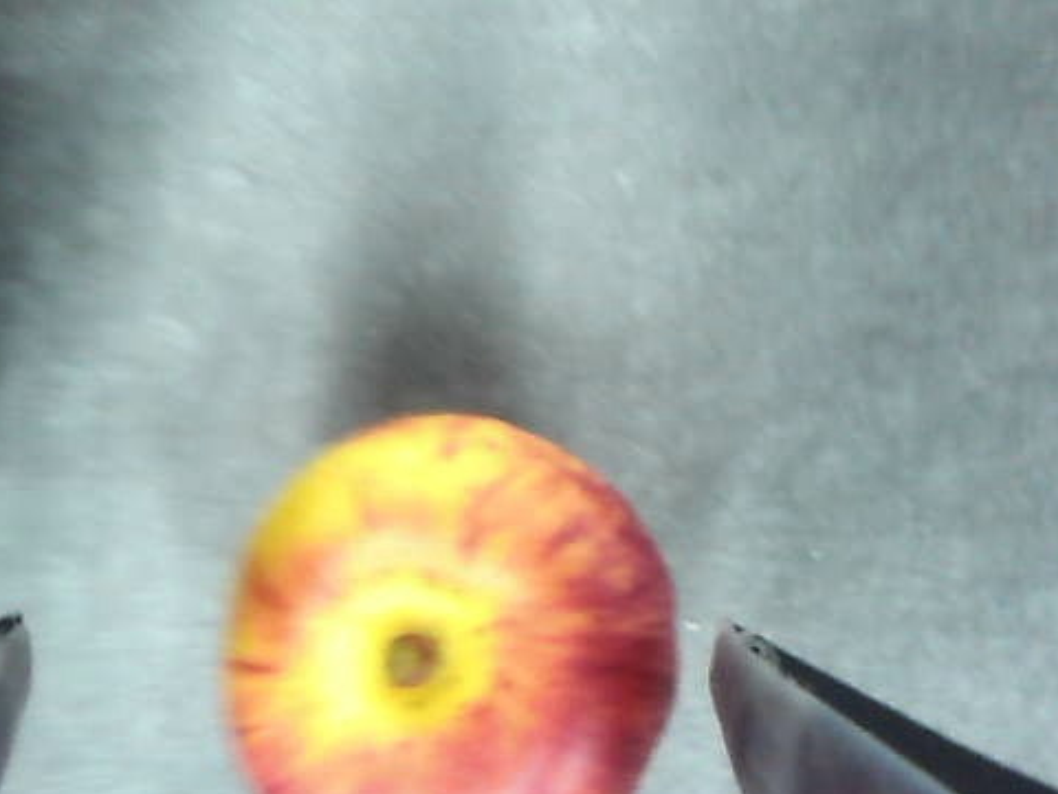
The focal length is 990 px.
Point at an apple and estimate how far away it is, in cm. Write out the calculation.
Position in the image: (447, 656)
Opposite edges: (242, 562), (652, 749)
Size in the image = sqrt((652 - 242)^2 + (749 - 562)^2) = 451 px
True size: about 6.5 cm
Depth = focal length * true size / size in the image = 990 * 6.5 / 451 = 14.3 cm
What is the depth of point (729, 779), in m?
0.190
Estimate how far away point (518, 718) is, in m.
0.135
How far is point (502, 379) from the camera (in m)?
0.204
